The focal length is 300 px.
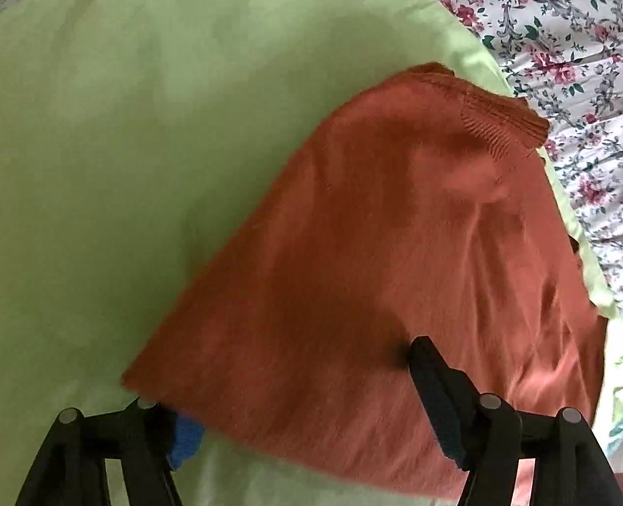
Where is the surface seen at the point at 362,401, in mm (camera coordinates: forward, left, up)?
(104, -19, -56)

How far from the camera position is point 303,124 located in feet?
0.466

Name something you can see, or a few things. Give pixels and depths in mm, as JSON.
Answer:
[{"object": "orange sweater", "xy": [387, 274], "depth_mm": 122}, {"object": "green sheet", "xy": [80, 150], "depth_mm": 91}]

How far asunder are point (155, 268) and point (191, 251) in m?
0.015

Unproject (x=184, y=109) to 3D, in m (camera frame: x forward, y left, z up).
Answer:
(0.115, 0.057, 0.063)

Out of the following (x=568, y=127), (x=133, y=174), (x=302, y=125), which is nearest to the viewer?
(x=133, y=174)

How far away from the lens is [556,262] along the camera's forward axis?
222 millimetres

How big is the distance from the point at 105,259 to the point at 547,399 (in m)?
0.327

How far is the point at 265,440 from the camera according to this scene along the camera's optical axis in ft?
0.282

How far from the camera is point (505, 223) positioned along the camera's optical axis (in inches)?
7.21

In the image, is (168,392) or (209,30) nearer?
(168,392)

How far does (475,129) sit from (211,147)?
16.2 cm

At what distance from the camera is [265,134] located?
0.131 m

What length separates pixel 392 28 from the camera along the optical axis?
0.621 ft

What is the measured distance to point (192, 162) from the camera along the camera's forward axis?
0.113 metres

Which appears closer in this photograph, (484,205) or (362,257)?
(362,257)

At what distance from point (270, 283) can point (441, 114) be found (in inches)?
5.71

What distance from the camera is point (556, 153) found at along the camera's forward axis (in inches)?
10.58
